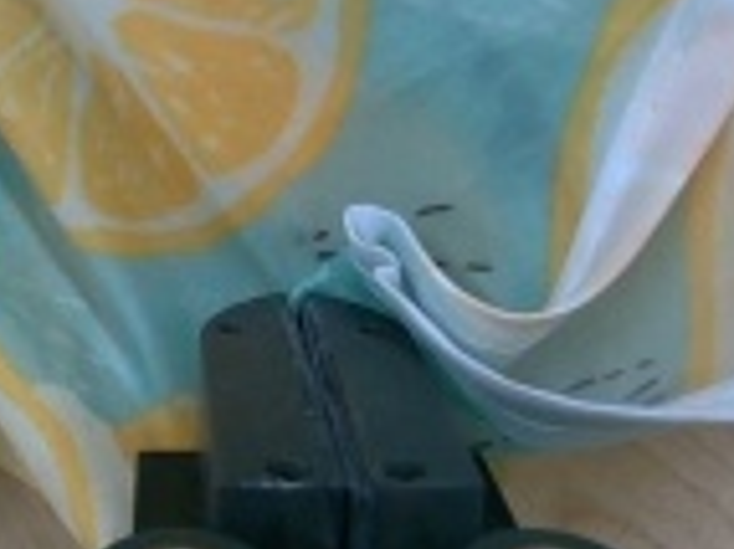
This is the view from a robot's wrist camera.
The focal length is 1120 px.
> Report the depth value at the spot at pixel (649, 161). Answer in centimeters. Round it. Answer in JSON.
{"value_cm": 9}
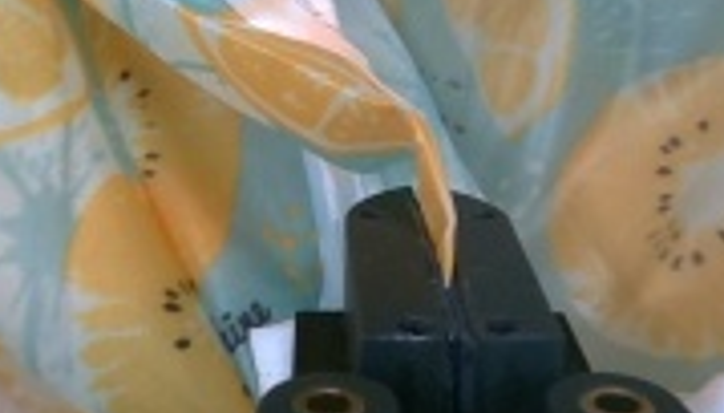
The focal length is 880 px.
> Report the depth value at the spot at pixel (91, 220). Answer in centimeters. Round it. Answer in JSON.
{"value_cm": 11}
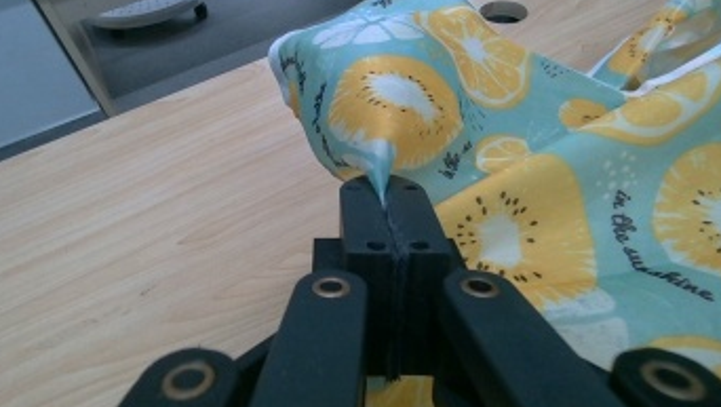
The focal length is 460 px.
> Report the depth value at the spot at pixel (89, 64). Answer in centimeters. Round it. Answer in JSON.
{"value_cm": 127}
